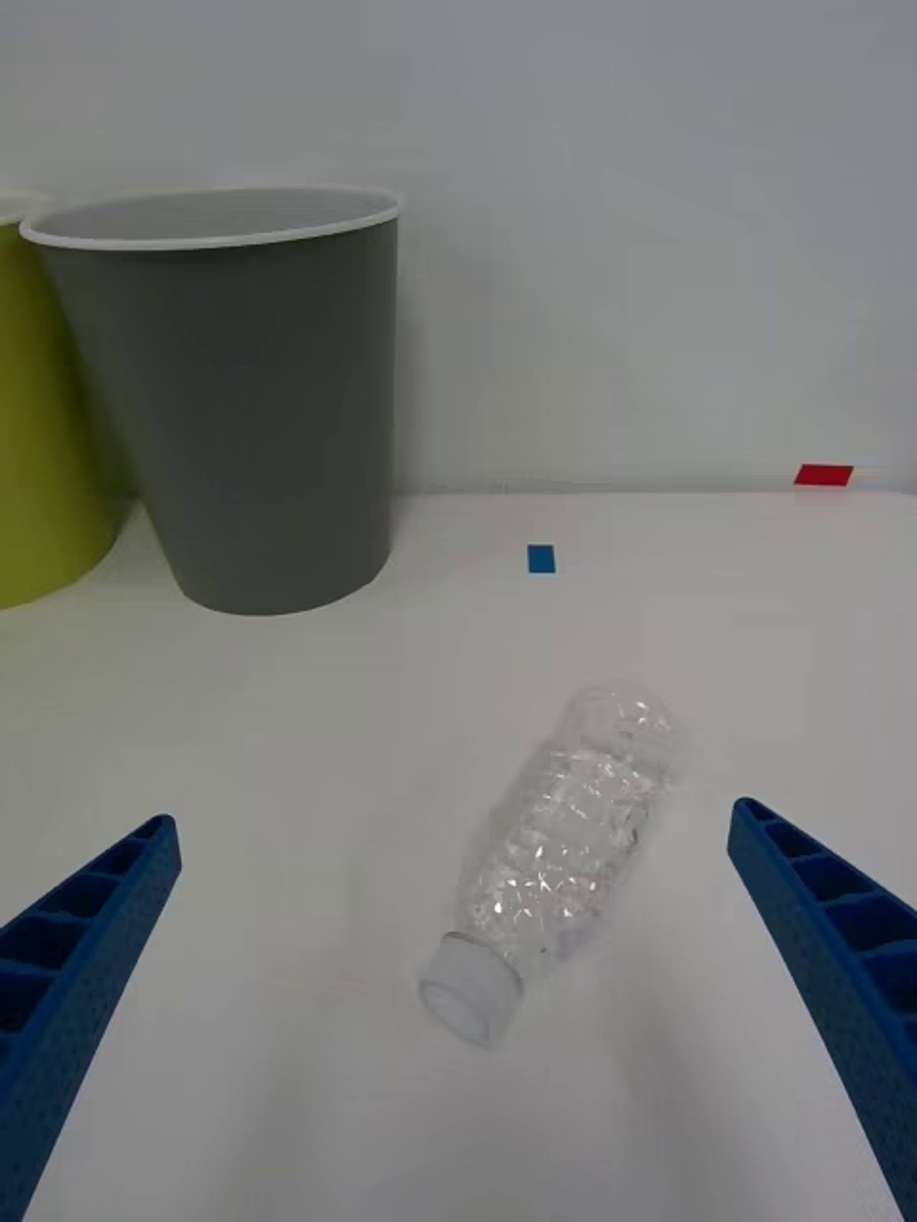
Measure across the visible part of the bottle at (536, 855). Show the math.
Physical size: about 6.1 cm
Edge pixels: (488, 830), (608, 893)
Size in pixels = sqrt((608 - 488)^2 + (893 - 830)^2) = 136 px
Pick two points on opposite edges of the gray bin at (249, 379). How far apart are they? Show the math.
Physical size: about 27.9 cm
Edge pixels: (211, 191), (211, 606)
Size in pixels = 606 - 191 = 415 px
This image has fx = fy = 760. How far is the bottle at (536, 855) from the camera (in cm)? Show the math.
Depth = focal length * physical size / size in pixels = 760 * 6.1 / 136 = 34.1 cm
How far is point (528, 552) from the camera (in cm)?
55.9
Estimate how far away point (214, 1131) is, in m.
0.25
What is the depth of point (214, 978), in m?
0.30
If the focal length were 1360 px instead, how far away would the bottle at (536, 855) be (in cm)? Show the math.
Depth = focal length * physical size / size in pixels = 1360 * 6.1 / 136 = 61.0 cm
